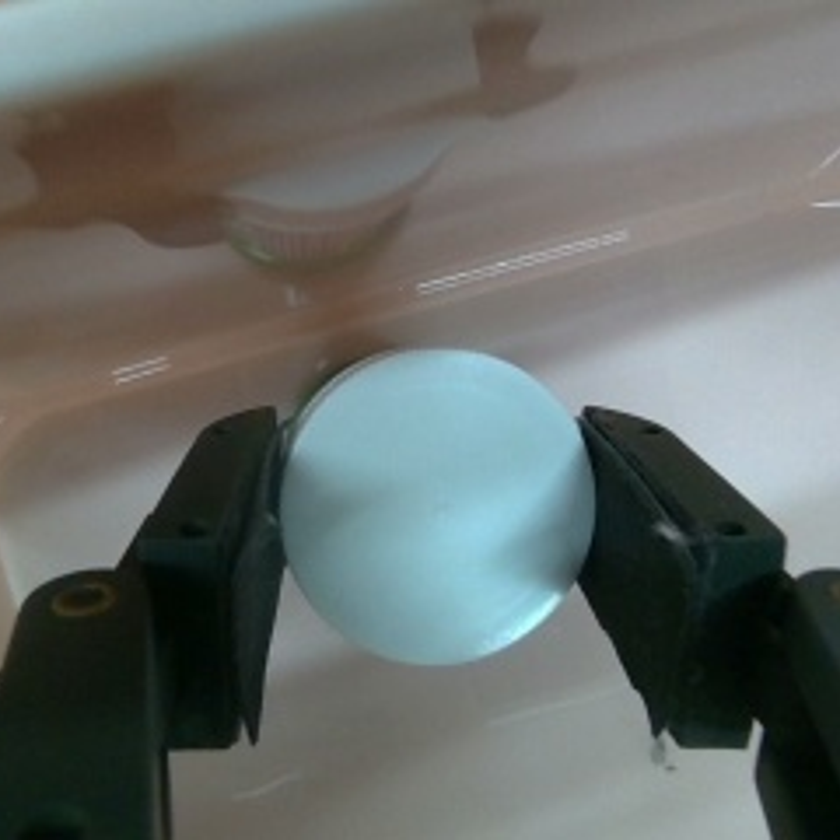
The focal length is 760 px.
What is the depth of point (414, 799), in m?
0.158
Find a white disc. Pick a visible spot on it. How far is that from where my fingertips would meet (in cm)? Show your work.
Where the fingertips would meet: at (422, 470), depth: about 11.4 cm
White disc: at (435, 491), depth: about 8.6 cm
Ahead = object depth - fingertip depth = 8.6 - 11.4 = -2.8 cm
Right of the fingertips: about -0.1 cm
Down from the fingertips: about 0.1 cm
Distance = sqrt(ahead^2 + right^2 + down^2) = sqrt((-2.8)^2 + (-0.1)^2 + 0.1^2) = 2.8 cm
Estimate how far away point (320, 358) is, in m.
0.148
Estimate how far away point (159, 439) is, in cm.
14.7
